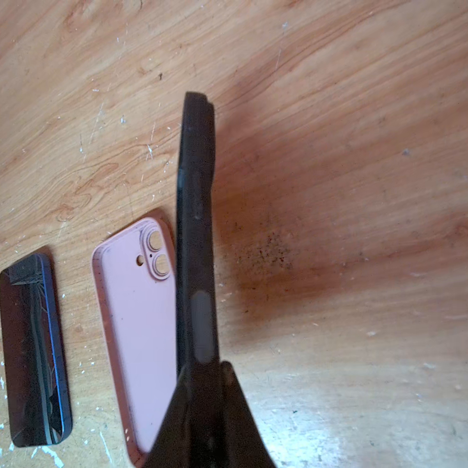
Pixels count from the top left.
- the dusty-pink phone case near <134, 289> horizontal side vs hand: Left
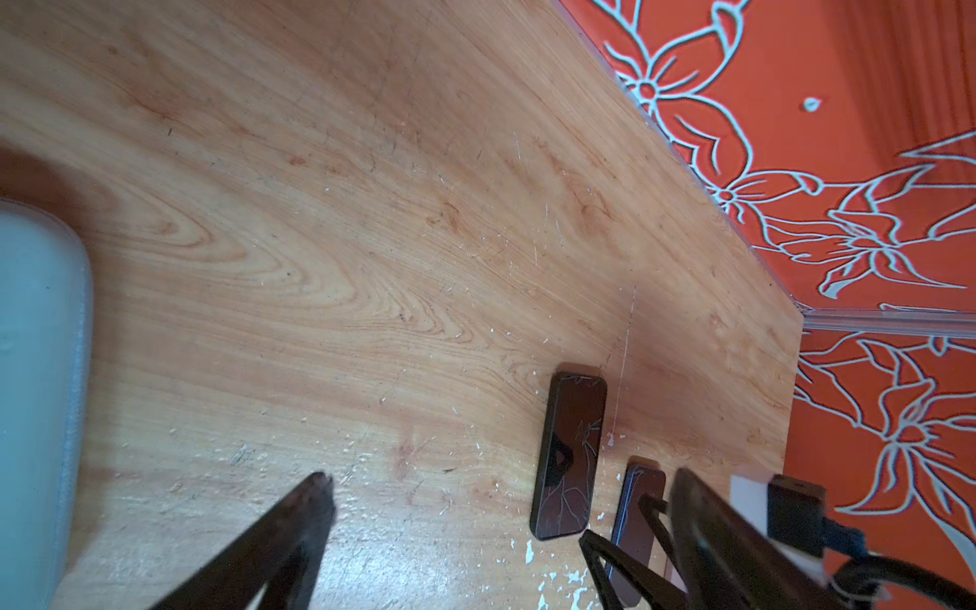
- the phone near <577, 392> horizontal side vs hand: Right
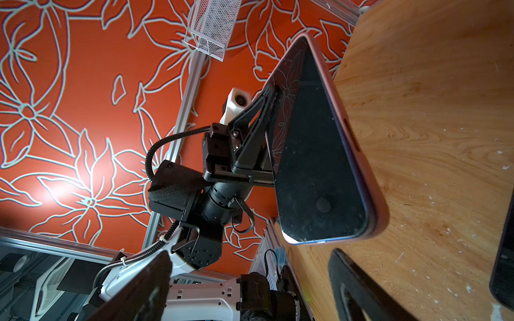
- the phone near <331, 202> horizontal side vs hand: Right
